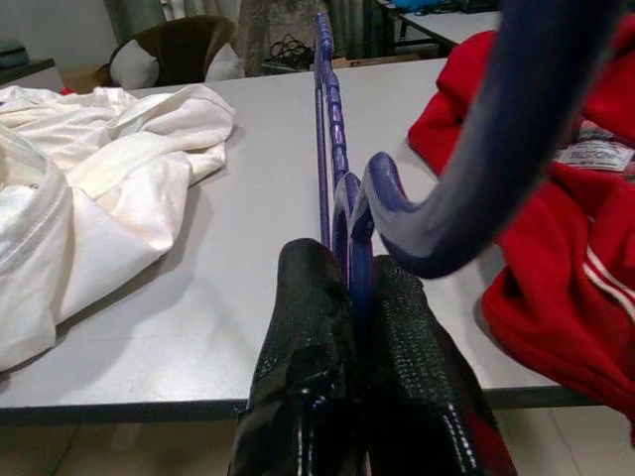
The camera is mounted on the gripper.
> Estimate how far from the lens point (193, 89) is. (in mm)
Approximately 461mm
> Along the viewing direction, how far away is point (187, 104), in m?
Approximately 0.459m
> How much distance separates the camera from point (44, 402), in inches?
Approximately 7.7in
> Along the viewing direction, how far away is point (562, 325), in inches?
Approximately 6.7in
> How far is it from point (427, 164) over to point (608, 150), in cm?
Approximately 14.3cm
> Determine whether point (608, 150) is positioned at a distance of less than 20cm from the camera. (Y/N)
N
